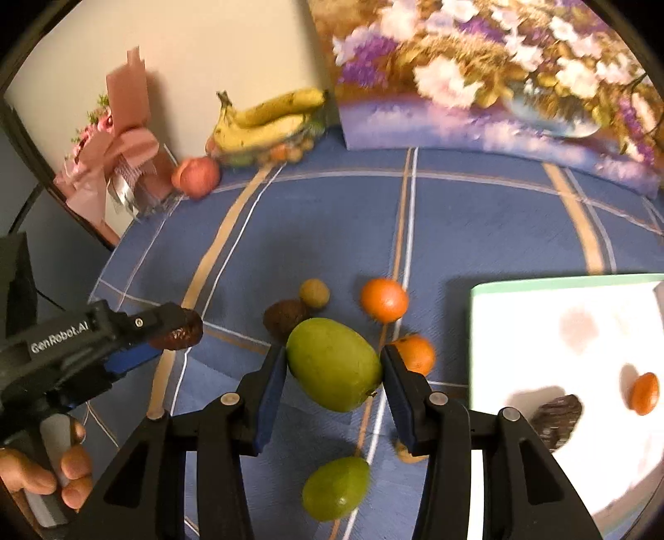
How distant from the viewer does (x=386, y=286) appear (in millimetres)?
178

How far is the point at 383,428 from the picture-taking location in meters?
0.16

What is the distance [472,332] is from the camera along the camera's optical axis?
0.480 ft

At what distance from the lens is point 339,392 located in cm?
9.7

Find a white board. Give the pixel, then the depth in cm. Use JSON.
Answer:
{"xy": [539, 332], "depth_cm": 14.8}

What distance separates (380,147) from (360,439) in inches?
13.72

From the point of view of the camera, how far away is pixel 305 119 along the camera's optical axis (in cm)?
32.3

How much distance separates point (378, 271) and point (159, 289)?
298mm

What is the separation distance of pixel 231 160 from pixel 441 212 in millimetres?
345

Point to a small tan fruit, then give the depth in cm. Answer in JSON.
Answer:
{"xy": [315, 293], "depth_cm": 20.8}

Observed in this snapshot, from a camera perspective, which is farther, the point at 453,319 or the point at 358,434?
the point at 453,319

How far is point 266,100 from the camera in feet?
1.18

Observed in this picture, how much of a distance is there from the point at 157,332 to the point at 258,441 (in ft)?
0.36

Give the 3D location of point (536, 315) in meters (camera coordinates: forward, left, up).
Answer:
(0.155, -0.166, -0.025)

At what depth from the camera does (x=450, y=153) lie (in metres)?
0.28

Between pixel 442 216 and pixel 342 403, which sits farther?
pixel 442 216

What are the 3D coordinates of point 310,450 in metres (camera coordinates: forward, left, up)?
(0.161, 0.015, -0.123)

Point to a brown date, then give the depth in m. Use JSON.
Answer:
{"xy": [284, 317], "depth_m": 0.196}

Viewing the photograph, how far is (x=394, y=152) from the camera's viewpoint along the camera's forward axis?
1.005ft

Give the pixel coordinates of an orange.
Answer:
(644, 393)

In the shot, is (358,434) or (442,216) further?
(442,216)

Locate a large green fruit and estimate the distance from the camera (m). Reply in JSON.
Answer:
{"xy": [334, 364], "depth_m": 0.098}
